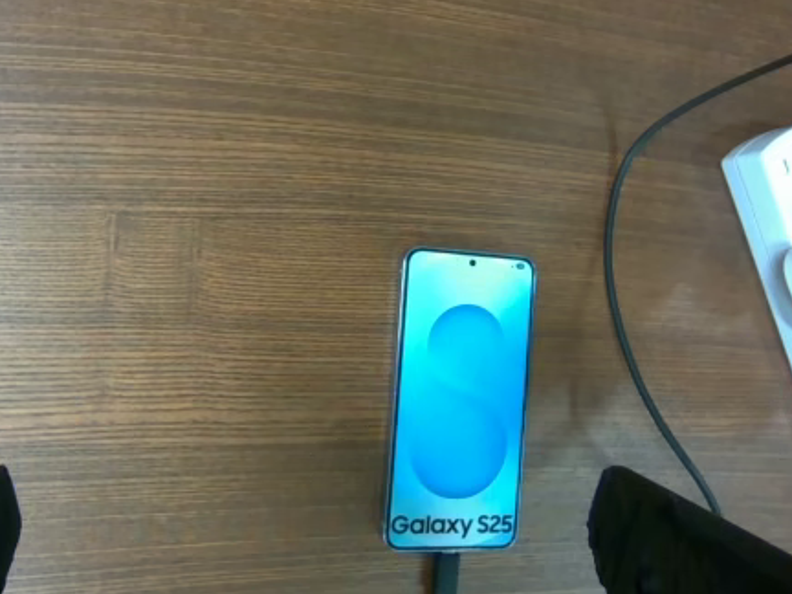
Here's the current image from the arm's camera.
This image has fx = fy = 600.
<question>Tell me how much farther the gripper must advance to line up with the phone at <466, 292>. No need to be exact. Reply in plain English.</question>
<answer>About 19 centimeters, forward only.</answer>
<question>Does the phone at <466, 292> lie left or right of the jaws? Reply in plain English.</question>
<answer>Right, judging by the image.</answer>
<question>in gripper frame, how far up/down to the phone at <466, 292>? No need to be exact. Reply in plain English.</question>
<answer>It's 6 centimeters down.</answer>
